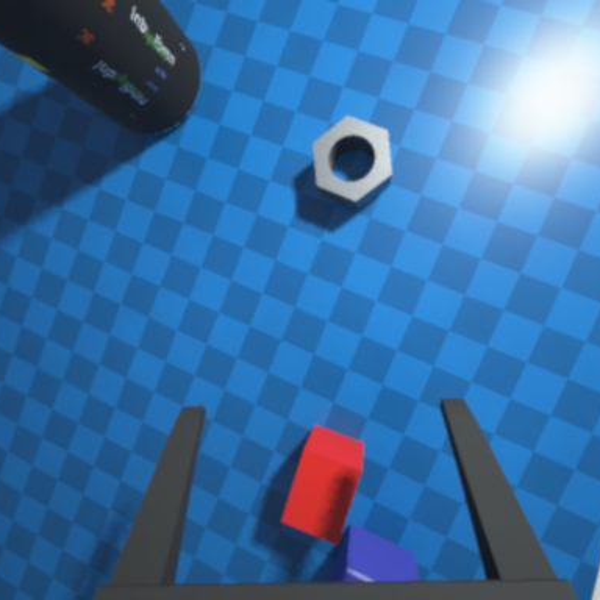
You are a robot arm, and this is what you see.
fingertip plane to the can located at (100, 53) (centimetres) ... 12.5
finger-to-block located at (325, 485) gap (centimetres) ... 8.0
the nut located at (344, 142) left-right relation to gripper ... right
the cube located at (372, 560) left or right of hand ... right
the can located at (100, 53) left/right of gripper ... left
point (172, 303) side relative to gripper (left/right) ... left
the nut located at (344, 142) ahead of fingertips along the gripper's axis (centimetres) ... 13.8
